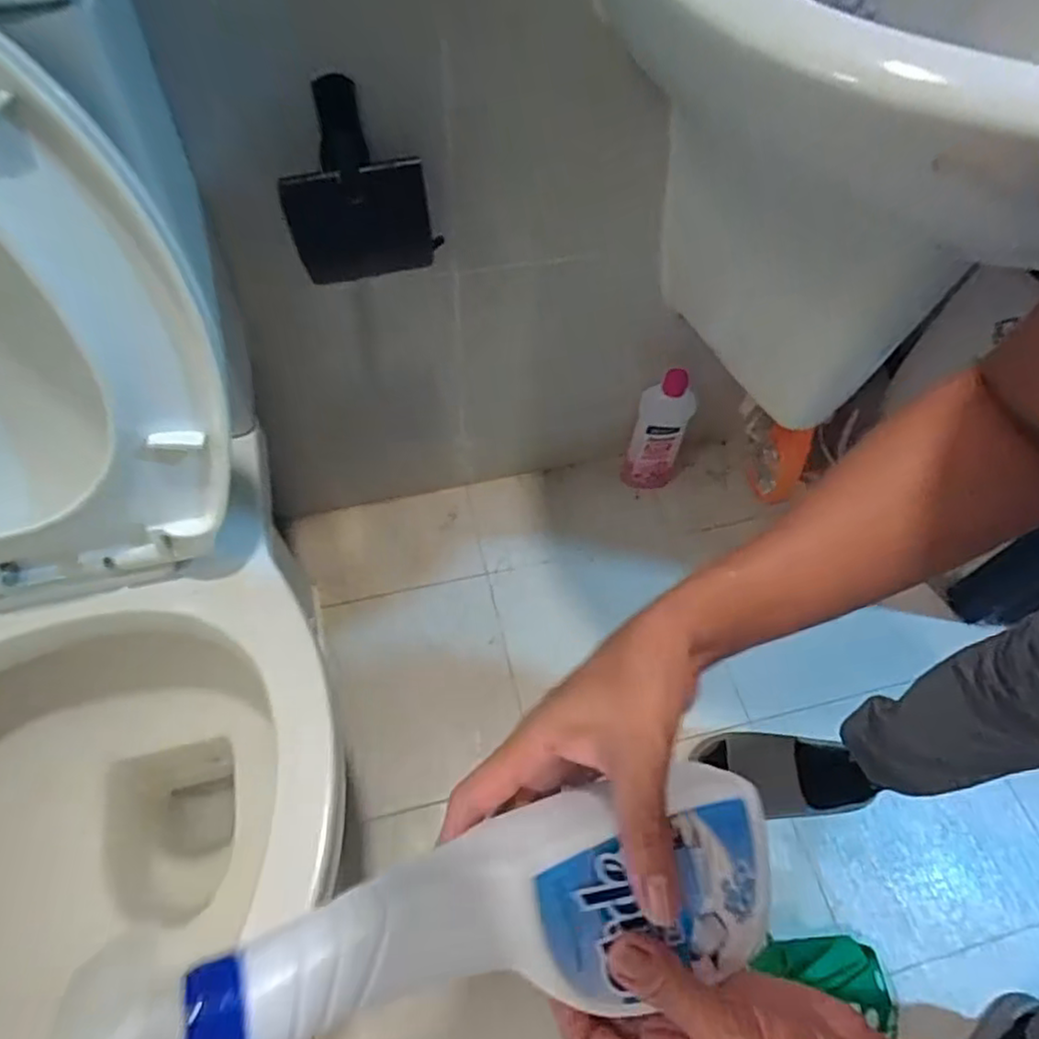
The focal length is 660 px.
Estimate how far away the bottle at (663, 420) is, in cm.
100.4
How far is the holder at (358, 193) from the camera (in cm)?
60.2
